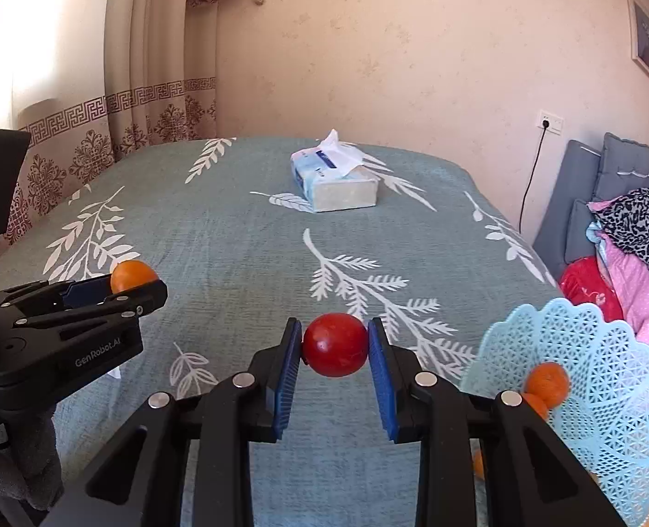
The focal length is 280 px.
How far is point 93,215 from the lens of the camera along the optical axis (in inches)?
13.05

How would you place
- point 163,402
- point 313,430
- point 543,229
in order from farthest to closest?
point 543,229 → point 313,430 → point 163,402

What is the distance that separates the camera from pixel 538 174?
1101 millimetres

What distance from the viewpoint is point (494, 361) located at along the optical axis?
17.1 cm

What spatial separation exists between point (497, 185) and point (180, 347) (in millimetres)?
1439

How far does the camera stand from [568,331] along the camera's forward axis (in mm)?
174

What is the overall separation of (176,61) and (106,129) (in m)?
0.322

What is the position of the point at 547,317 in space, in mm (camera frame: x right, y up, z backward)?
(185, -47, -180)

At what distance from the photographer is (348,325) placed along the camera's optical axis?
0.380 ft

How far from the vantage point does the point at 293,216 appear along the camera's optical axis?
35.6 cm

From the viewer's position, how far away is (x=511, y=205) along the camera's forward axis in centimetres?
122.4

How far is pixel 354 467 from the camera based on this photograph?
144mm

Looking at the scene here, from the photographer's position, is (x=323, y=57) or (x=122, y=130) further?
(x=323, y=57)

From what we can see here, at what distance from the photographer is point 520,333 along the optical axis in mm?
181

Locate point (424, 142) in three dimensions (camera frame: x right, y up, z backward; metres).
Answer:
(0.428, 0.520, -1.091)

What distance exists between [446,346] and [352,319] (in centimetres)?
14.2

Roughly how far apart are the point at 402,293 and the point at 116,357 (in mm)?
241

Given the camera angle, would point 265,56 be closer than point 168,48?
No

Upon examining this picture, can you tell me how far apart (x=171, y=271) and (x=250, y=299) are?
3.94 inches

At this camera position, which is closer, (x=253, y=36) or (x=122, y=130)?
(x=122, y=130)

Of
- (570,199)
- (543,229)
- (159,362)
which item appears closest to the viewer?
(159,362)

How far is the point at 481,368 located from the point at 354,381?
0.091 meters

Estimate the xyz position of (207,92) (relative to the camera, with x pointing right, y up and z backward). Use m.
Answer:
(-0.479, 0.688, -0.926)
